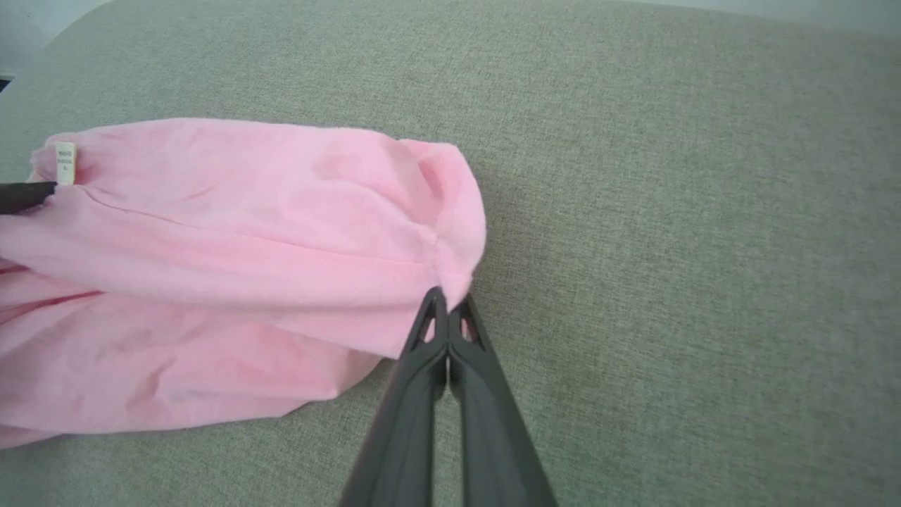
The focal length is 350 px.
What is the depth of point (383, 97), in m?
0.230
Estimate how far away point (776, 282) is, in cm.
15.2
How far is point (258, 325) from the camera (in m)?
0.159
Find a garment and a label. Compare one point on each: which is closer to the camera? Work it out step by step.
Garment: pixel (210, 232), depth ≈ 15.0 cm
Label: pixel (63, 163), depth ≈ 18.6 cm
Depths: 15.0 < 18.6
Closer: garment
